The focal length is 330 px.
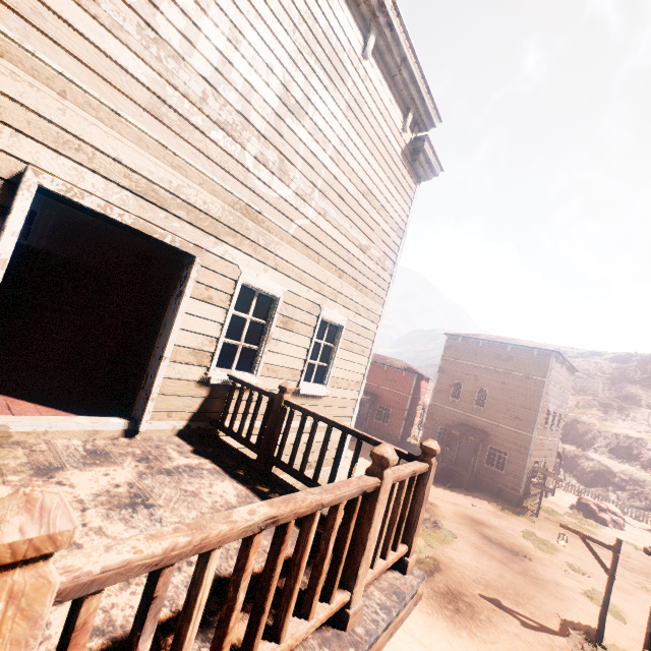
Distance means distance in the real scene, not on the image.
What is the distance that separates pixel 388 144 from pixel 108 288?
6341 mm

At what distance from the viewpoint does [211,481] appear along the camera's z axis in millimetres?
3396

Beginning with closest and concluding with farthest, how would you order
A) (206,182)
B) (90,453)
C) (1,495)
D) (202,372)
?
(1,495) → (90,453) → (206,182) → (202,372)

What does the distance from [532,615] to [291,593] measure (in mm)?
14555

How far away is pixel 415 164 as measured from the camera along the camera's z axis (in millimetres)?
8094

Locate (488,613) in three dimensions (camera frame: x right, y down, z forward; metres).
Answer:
(5.22, 9.22, 10.41)

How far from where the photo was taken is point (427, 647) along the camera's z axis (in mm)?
8398

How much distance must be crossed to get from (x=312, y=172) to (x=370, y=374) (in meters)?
27.3

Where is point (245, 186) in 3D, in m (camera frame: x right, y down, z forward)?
(-1.12, -1.94, 4.55)

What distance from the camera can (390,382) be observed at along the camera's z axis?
1197 inches

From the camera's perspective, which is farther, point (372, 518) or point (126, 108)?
point (126, 108)

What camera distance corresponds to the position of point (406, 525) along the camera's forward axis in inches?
114

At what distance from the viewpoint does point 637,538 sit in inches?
913

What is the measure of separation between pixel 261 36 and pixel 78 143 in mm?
2890

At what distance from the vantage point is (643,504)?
96.8 ft

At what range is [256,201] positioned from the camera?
473 centimetres

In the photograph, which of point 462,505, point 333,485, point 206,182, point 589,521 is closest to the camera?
point 333,485

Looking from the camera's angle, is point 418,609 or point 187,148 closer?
point 187,148

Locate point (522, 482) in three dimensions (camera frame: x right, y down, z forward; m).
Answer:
(13.45, 10.74, 22.25)

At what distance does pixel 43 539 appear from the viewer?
2.28ft

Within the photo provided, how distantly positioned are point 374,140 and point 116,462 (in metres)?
6.96

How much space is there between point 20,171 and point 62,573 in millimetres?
3427

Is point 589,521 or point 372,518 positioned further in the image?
point 589,521
